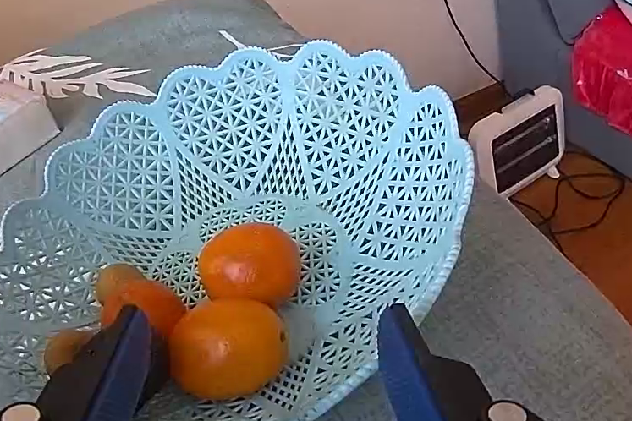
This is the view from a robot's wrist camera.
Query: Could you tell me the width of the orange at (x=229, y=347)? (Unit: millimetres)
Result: approximately 42mm
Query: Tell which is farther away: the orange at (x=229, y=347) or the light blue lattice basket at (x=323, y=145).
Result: the light blue lattice basket
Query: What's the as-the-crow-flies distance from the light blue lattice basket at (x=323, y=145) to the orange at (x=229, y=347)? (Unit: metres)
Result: approximately 0.123m
